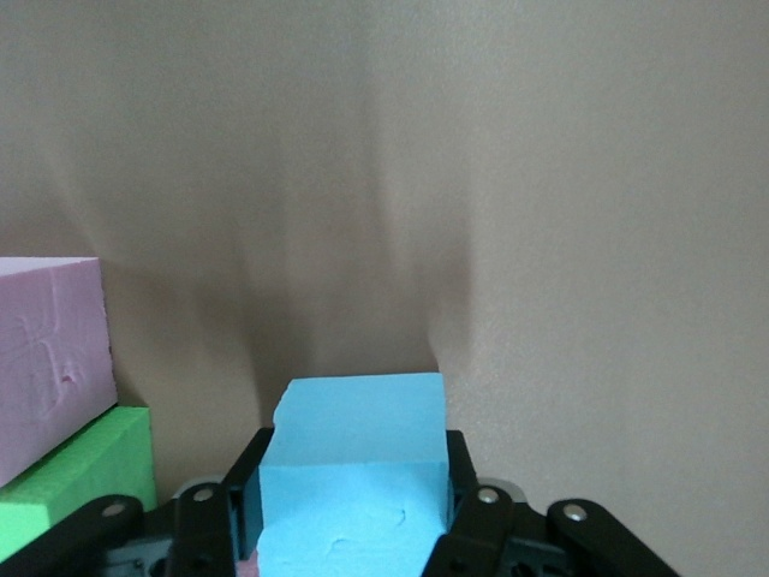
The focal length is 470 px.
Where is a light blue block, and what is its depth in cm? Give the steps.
Location: (353, 469)
Edges: (261, 475), (447, 475)
Apparent size = 447 - 261 = 186 px
Physical size: about 5.1 cm
Depth = focal length * physical size / apparent size = 470 * 5.1 / 186 = 12.9 cm
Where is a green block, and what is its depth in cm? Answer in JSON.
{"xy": [105, 459], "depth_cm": 15.9}
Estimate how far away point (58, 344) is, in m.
0.154
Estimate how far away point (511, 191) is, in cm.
17.0
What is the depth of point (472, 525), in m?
0.101
